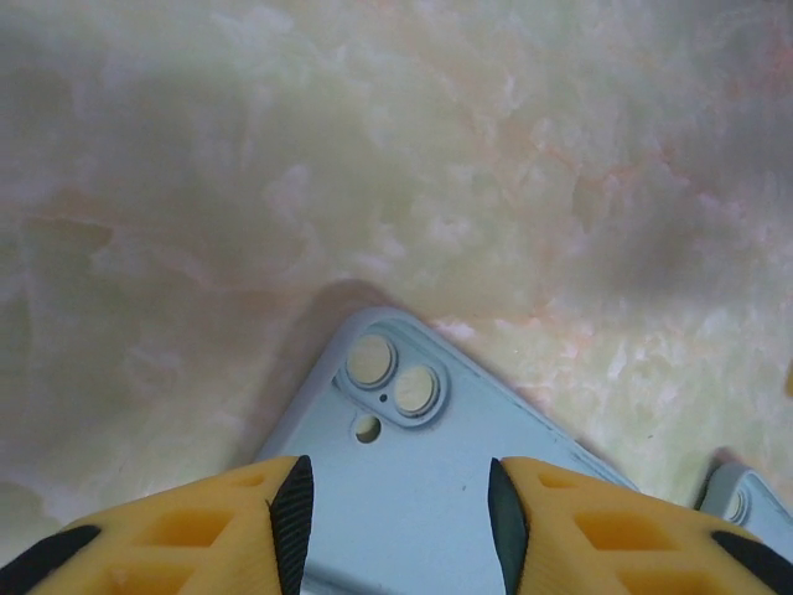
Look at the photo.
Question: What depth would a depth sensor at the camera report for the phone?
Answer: Approximately 14.2 cm.

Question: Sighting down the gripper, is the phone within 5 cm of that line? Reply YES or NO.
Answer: YES.

